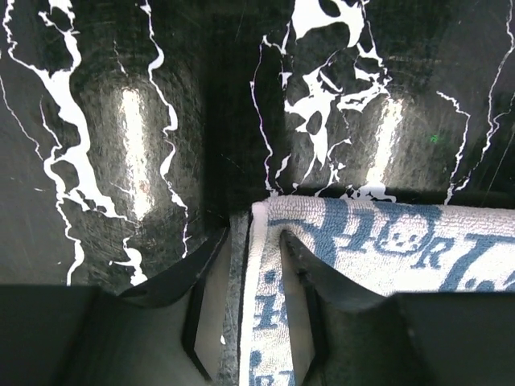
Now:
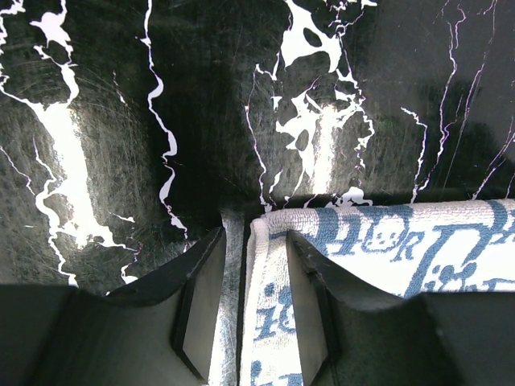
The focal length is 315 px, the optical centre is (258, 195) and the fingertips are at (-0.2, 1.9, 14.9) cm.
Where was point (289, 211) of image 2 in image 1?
[294, 198]
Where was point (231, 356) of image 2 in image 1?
[232, 343]
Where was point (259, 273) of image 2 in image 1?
[258, 258]
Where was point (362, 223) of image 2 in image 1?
[376, 219]
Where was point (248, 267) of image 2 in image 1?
[248, 251]
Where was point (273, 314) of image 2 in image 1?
[274, 304]
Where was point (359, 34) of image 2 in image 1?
[386, 2]
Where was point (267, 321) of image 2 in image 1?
[267, 310]
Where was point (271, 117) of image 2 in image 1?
[279, 95]
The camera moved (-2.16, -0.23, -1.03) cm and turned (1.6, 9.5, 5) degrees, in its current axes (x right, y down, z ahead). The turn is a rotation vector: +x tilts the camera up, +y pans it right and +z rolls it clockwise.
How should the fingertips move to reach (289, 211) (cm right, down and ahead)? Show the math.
In image 1: (294, 198)
Lens distortion: small
With the camera's turn undone = (294, 198) rotated by (-1.6, -9.5, -5) degrees = (242, 206)
Parallax in x = 242 - 289 = -47 px
Pixels from centre = 242 - 258 = -16 px
Depth = (focal length * move right - pixels from centre * move ahead) / parallax = (315 * (-2.16) - (-16) * (-1.03)) / (-47) = (-680.4 - 16.48) / (-47) = -696.88 / (-47) = 14.8 cm
Right of the camera = (x - centre x) * depth / focal length = (289 - 258) * 14.8 / 315 = 1.5 cm
Down from the camera = (y - centre y) * depth / focal length = (211 - 195) * 14.8 / 315 = 0.8 cm
Offset = (right, down, depth) - fingertips = (1.5, 0.8, 14.8) - (-0.2, 1.9, 14.9) = (1.7, -1.1, -0.1) cm
Would closing now pinch that exact spot? maybe
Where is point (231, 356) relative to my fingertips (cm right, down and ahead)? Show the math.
In image 1: (232, 343)
Lens distortion: small
With the camera's turn undone = (232, 343) rotated by (-1.6, -9.5, -5) degrees = (192, 362)
Parallax in x = 192 - 231 = -39 px
Pixels from centre = 192 - 258 = -66 px
Depth = (focal length * move right - pixels from centre * move ahead) / parallax = (315 * (-2.16) - (-66) * (-1.03)) / (-39) = (-680.4 - 67.98) / (-39) = -748.38 / (-39) = 19.2 cm
Right of the camera = (x - centre x) * depth / focal length = (231 - 258) * 19.2 / 315 = -1.6 cm
Down from the camera = (y - centre y) * depth / focal length = (356 - 195) * 19.2 / 315 = 9.8 cm
Offset = (right, down, depth) - fingertips = (-1.6, 9.8, 19.2) - (-0.2, 1.9, 14.9) = (-1.4, 7.9, 4.3) cm
Would closing now pinch that exact spot? no
